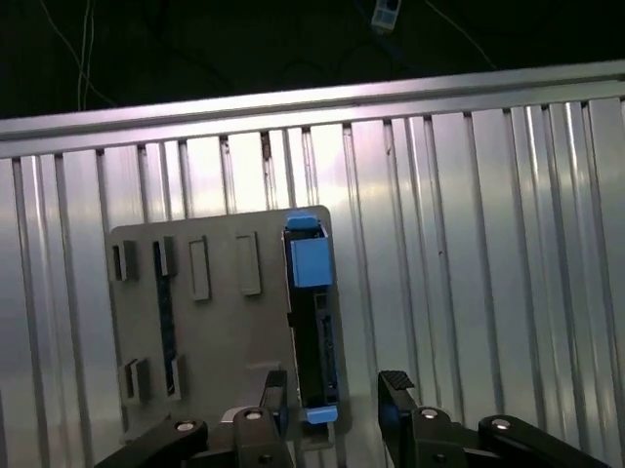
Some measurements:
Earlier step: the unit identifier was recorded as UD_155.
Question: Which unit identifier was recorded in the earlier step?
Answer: UD_155

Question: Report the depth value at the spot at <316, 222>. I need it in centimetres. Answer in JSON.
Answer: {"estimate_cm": 20.9}

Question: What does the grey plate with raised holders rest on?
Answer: The grey plate rests on the ridged metallic surface.

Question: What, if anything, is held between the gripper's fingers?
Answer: Nothing; the fingers are apart.

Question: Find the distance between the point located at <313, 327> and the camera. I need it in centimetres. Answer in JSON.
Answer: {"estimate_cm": 21.7}

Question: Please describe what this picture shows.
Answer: A robot gripper's two dark fingers are seen above a ridged metallic surface, on which a grey plate with raised holders carries dark, narrow components, one of them with blue parts.

